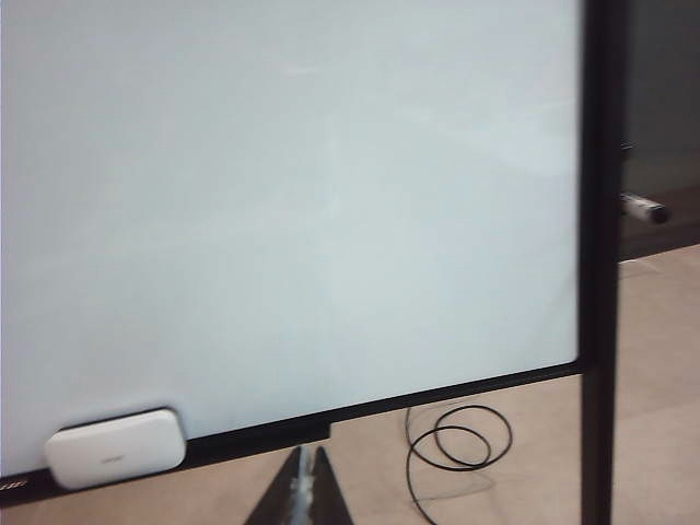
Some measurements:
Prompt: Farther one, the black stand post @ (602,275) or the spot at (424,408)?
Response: the spot at (424,408)

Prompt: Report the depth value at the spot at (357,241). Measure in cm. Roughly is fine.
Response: 47 centimeters

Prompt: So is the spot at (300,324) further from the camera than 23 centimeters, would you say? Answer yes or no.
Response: yes

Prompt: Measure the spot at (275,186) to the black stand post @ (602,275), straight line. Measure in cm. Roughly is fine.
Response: 33 centimeters

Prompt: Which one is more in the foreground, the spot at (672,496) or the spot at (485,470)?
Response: the spot at (672,496)

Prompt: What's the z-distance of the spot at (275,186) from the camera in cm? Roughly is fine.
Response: 45 centimeters

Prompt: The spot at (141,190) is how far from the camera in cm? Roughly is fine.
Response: 44 centimeters

